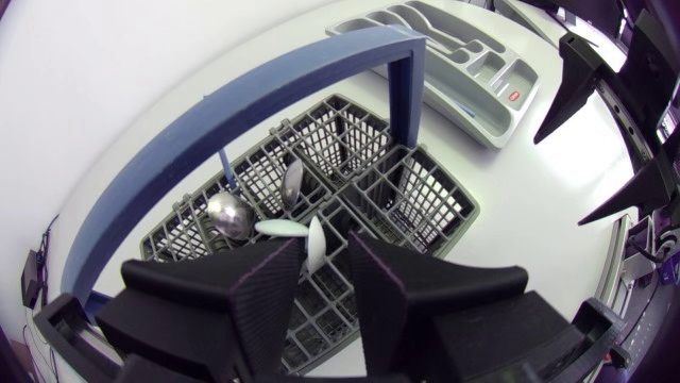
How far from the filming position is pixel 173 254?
0.143 metres

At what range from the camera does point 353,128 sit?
17.8 centimetres

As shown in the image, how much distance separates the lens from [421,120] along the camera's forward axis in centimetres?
32.4

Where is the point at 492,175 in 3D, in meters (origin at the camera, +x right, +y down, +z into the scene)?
(0.214, 0.002, 0.267)

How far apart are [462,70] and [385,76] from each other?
129mm

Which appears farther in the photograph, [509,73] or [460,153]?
[509,73]

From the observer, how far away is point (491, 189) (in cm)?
25.7

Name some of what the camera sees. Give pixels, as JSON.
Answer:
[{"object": "white utensil", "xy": [317, 239]}]

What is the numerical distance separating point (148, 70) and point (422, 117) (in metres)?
0.587

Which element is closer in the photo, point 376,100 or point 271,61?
point 271,61

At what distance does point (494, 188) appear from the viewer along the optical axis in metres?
0.257

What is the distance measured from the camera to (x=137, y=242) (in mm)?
280

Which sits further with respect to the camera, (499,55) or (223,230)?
(499,55)

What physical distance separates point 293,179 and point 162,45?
536 millimetres

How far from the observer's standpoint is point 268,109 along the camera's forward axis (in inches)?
2.46

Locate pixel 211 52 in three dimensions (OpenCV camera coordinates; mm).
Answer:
(-297, -304, 498)

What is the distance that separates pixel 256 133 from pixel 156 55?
36.0cm

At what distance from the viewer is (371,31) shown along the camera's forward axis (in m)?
0.081
